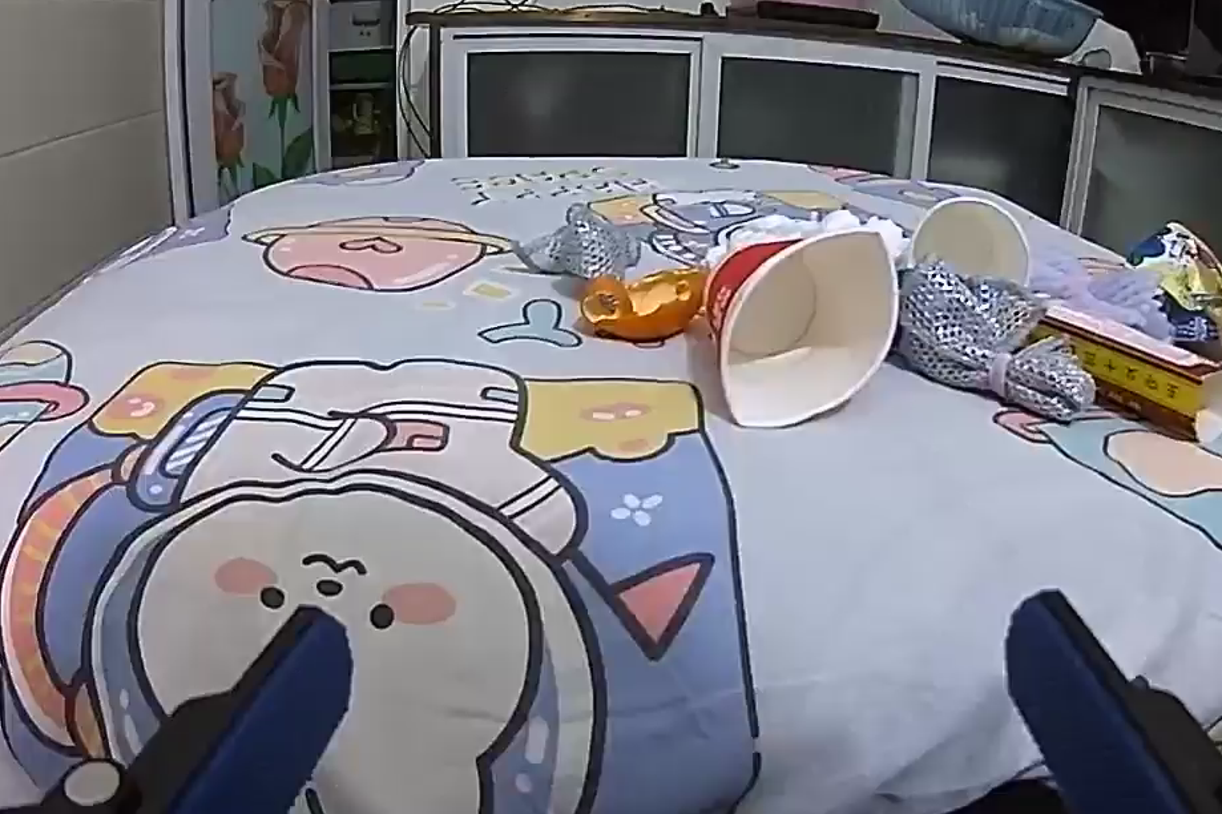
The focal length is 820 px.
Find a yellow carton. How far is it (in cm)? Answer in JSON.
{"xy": [1142, 374], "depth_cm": 32.1}
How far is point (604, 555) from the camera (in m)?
0.239
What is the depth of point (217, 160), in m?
2.009
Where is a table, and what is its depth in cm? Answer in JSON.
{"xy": [440, 486], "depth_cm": 25.9}
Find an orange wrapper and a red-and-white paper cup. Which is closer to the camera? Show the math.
Orange wrapper: pixel (641, 302), depth ≈ 39.9 cm
Red-and-white paper cup: pixel (803, 323), depth ≈ 32.5 cm
Comparison: 32.5 < 39.9
Closer to the camera: red-and-white paper cup
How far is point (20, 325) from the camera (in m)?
1.218
